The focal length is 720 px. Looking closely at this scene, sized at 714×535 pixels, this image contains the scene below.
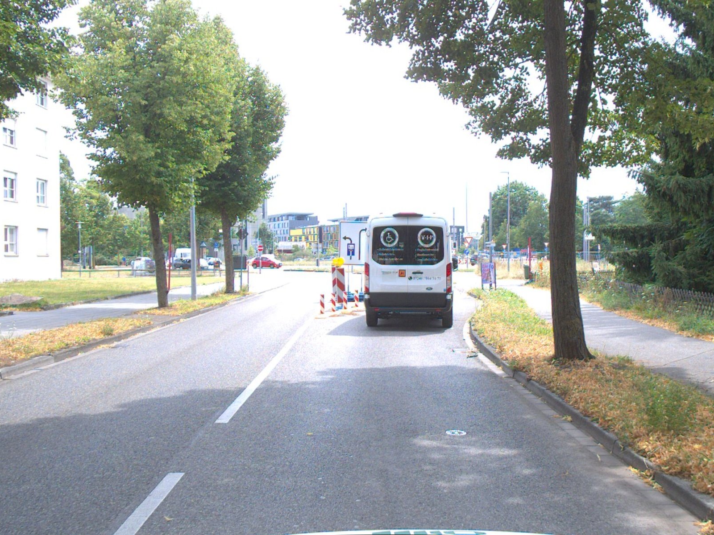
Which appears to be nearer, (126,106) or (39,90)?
(39,90)

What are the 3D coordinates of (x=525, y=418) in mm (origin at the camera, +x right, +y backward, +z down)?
(1653, -6993, 1410)

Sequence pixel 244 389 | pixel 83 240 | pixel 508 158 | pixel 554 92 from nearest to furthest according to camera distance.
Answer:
pixel 244 389
pixel 554 92
pixel 508 158
pixel 83 240

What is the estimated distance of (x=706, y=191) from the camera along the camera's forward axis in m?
19.4

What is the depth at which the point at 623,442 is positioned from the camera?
5.90 meters

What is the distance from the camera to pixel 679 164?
22.1 meters

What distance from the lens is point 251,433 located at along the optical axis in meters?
6.36

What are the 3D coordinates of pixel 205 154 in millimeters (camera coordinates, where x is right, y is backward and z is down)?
(-4447, -21499, -3185)

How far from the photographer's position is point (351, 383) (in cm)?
889

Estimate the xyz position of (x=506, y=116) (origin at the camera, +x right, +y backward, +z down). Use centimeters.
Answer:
(231, -1102, -223)

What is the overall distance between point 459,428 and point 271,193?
2567 centimetres

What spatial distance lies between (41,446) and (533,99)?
326 inches

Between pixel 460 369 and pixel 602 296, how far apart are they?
13.9m

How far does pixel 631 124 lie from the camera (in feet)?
35.9

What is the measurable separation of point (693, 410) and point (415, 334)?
374 inches

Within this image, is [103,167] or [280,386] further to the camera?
[103,167]

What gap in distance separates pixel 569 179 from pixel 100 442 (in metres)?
6.31

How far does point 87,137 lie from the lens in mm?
19020

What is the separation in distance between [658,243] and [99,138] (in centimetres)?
1655

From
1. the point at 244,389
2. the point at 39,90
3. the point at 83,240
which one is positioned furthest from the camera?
the point at 83,240

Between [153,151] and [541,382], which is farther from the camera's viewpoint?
[153,151]

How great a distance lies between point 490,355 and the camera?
38.8 feet

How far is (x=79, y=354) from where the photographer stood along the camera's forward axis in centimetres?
1247
